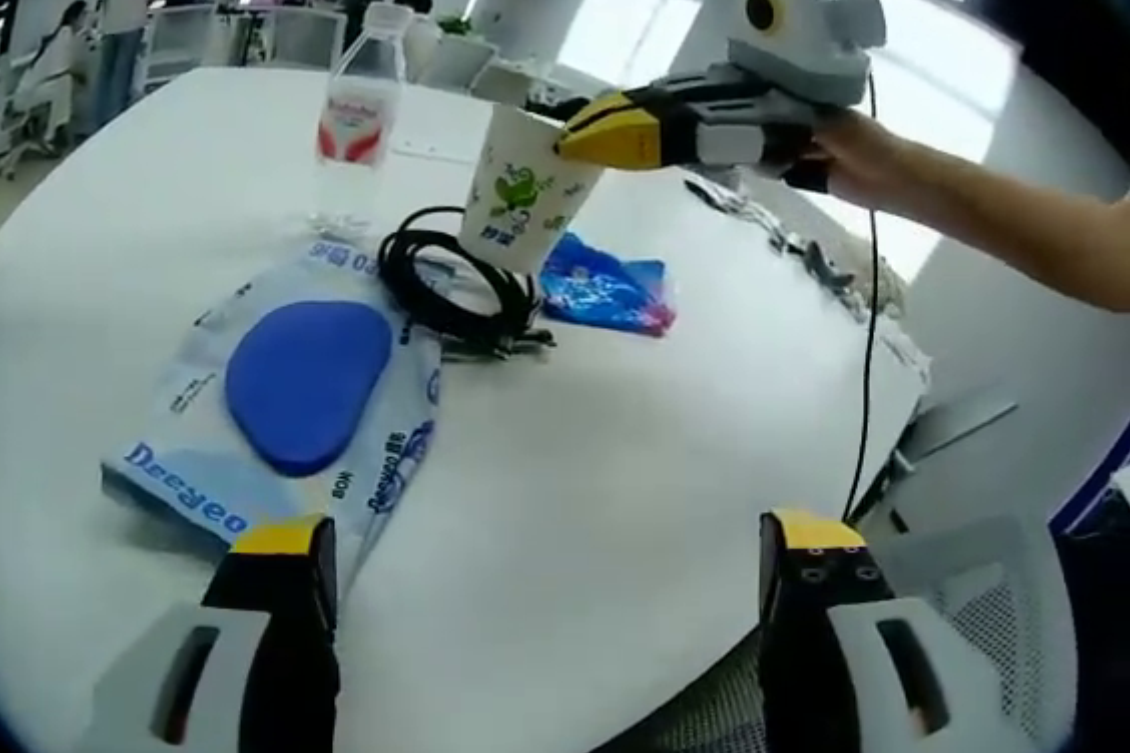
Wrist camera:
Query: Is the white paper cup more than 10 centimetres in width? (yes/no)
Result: No.
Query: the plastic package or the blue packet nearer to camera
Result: The plastic package.
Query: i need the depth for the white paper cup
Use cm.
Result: 21.2 centimetres.
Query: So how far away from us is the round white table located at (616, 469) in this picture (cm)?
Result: 22.7 centimetres.
